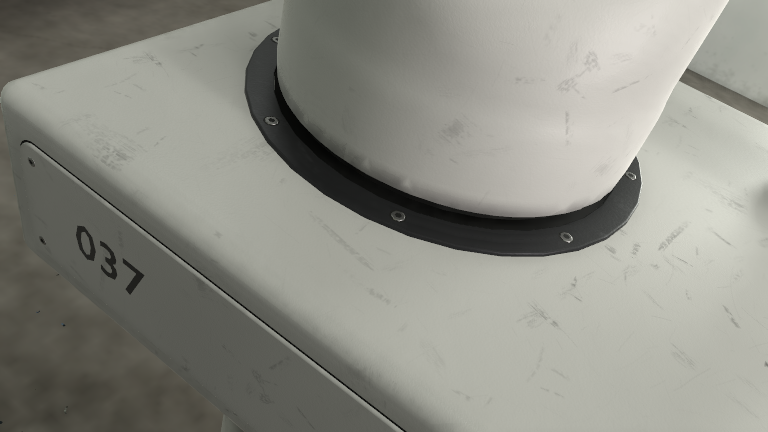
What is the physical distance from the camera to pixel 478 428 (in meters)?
0.16

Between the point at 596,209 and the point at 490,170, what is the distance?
63 millimetres

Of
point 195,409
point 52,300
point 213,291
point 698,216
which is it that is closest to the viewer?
point 213,291

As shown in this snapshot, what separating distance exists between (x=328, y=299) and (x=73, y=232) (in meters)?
0.11

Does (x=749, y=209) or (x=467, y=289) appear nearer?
(x=467, y=289)

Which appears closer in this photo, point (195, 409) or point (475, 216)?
point (475, 216)

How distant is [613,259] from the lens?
8.79 inches

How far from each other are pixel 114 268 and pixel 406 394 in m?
0.12

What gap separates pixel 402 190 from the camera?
211 millimetres

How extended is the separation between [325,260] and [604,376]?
8.6 cm

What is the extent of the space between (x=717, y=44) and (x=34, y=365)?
2.69 meters

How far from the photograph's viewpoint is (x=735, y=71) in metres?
2.67

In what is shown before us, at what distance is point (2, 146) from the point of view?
1.44 meters

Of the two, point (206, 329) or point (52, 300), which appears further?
point (52, 300)

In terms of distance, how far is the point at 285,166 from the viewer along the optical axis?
217mm

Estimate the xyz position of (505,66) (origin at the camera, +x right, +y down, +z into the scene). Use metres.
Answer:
(0.033, -0.041, 0.178)

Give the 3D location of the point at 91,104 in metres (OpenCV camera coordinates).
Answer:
(-0.098, -0.037, 0.216)

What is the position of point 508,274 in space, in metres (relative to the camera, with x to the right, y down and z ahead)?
(0.039, 0.018, 0.205)

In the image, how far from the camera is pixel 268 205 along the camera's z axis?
201 mm

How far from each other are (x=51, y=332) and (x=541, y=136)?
1155 millimetres

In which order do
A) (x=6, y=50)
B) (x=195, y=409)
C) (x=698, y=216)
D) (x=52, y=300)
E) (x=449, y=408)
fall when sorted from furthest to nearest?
(x=6, y=50) → (x=52, y=300) → (x=195, y=409) → (x=698, y=216) → (x=449, y=408)

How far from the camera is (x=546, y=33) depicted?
17.4 centimetres

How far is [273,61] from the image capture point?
0.26 m
